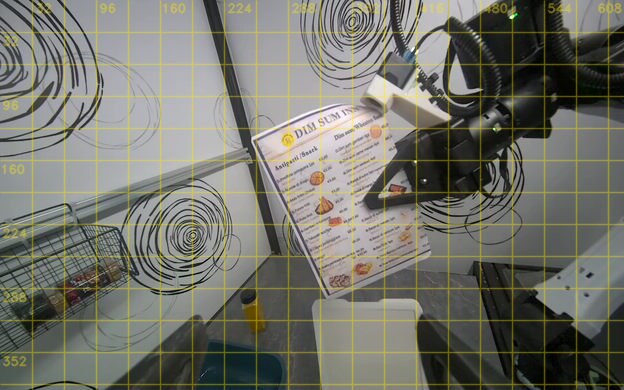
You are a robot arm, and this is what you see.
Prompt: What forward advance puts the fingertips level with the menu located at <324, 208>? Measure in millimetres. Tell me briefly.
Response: It's 158 millimetres.

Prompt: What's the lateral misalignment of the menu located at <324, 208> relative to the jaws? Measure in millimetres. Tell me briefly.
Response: 17 millimetres right, more or less.

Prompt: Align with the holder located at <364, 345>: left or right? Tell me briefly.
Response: Looks like right.

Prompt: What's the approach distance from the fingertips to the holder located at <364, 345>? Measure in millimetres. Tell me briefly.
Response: 149 millimetres from the fingertips.

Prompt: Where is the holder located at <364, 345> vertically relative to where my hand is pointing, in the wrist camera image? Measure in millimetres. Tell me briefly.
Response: Looks like 269 millimetres down.

